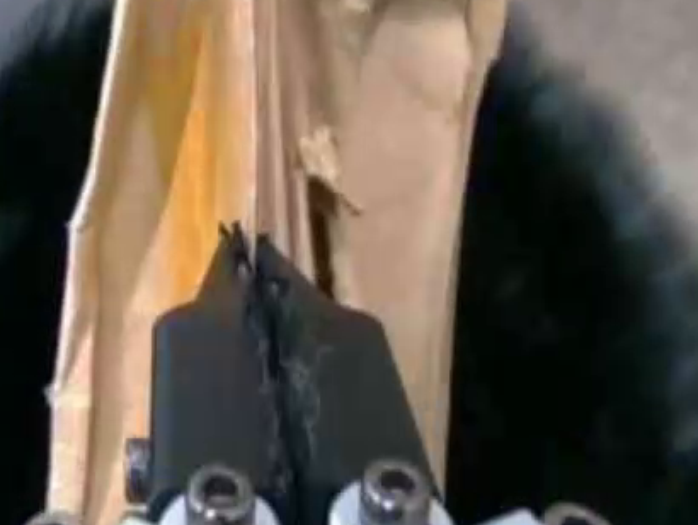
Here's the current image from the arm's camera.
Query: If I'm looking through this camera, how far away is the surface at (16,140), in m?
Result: 0.24 m from the camera.
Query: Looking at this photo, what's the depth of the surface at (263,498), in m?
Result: It's roughly 0.10 m from the lens.
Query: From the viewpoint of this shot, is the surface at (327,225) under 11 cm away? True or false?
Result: false
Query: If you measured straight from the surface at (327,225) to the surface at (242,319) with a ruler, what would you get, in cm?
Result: Close to 5 cm.
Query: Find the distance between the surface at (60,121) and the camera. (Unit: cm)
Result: About 25 cm.
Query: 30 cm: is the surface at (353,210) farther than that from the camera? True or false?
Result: false
